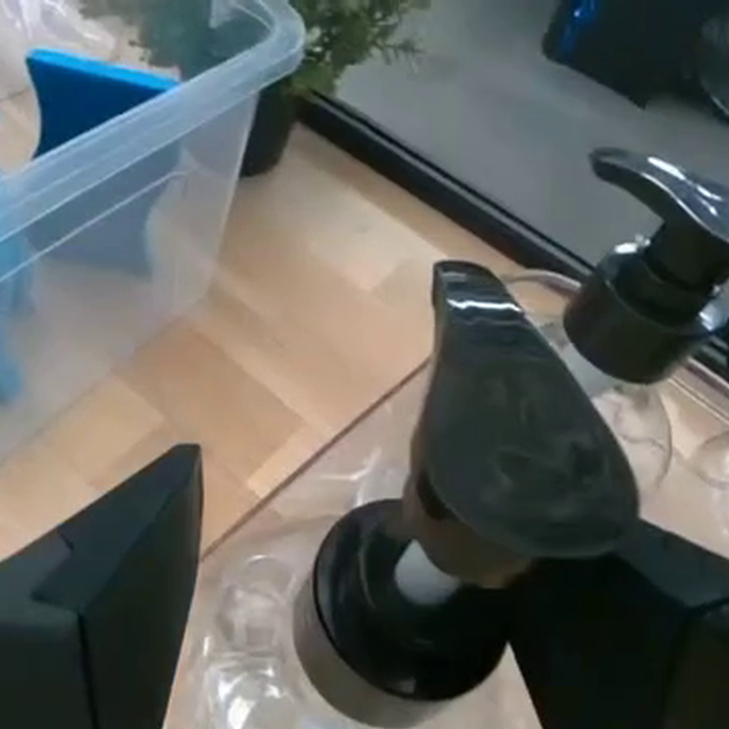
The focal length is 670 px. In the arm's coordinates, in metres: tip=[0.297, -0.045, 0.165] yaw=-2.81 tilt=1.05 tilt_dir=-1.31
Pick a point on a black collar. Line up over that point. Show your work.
Black collar: pixel (393, 599)
Going straight down, the gripper lands at: (251, 714)
Error right in the picture: about 0.004 m
Error up in the picture: about -0.022 m (measured in the arm's xy plane; from this camera angle, the point appears above the landing spot)
Picture right, in the arm's axes = (cos(yaw), sin(yaw)) = (cos(-2.81), sin(-2.81)) = (-0.946, -0.326)
Picture up, in the arm's axes = (-sin(yaw), cos(yaw)) = (0.326, -0.946)
Move = error right * picture right + error up * picture up = 0.004 * (-0.946, -0.326) + (-0.022) * (0.326, -0.946) = (-0.011, 0.020) m
Goal = tip + move = (0.297, -0.045) + (-0.011, 0.020) = (0.286, -0.025) m
Length of the move = sqrt((-0.011)^2 + 0.020^2) = 0.023 m
Already lined up (within 0.02 m)? 0.023 >= 0.02, so no
